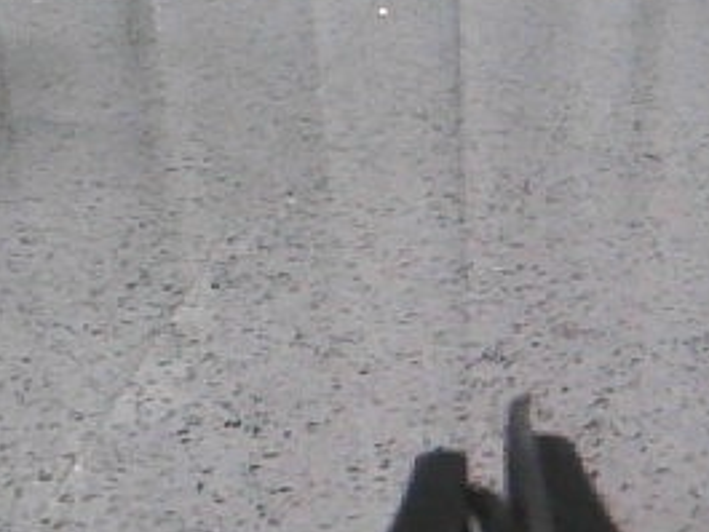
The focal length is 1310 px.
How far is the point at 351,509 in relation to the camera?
0.270 metres

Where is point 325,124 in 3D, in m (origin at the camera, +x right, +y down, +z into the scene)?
(-0.010, -0.049, 0.459)

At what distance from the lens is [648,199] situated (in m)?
0.392

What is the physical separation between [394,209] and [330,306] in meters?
0.059

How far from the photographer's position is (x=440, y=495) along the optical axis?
10.3 centimetres

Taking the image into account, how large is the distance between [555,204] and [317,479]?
14.6 centimetres

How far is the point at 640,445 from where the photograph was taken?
281 mm

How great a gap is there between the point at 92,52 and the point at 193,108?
0.085 meters

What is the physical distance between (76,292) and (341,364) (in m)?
0.082

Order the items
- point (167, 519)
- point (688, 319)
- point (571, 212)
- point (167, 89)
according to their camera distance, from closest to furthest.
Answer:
point (167, 519), point (688, 319), point (571, 212), point (167, 89)

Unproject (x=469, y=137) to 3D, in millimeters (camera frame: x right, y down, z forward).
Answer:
(39, -43, 442)

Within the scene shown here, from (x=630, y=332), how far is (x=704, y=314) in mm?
22

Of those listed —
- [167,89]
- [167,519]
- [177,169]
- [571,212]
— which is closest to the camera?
[167,519]

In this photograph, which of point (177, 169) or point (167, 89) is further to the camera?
point (167, 89)

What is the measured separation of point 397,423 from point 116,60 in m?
0.285

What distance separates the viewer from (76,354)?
1.081 feet

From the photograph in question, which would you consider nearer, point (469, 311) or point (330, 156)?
point (469, 311)

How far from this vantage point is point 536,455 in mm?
110

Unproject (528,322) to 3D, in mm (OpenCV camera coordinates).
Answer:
(44, 14, 331)

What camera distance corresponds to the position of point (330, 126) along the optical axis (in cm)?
45.8

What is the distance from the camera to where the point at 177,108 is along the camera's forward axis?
482 millimetres

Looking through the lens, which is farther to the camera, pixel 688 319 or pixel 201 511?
pixel 688 319

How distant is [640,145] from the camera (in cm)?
42.8
